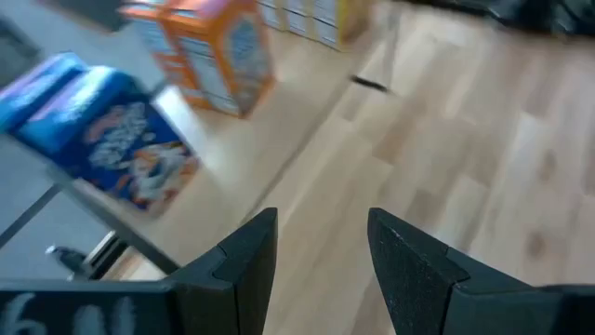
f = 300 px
To put the blue cereal box at pixel x=99, y=130 dead centre, is aiming the camera a bit more to the left the correct fix?

yes

Panning which way, left or right, would bring the blue cereal box at pixel x=99, y=130 through the centre of the view before it exits?

left

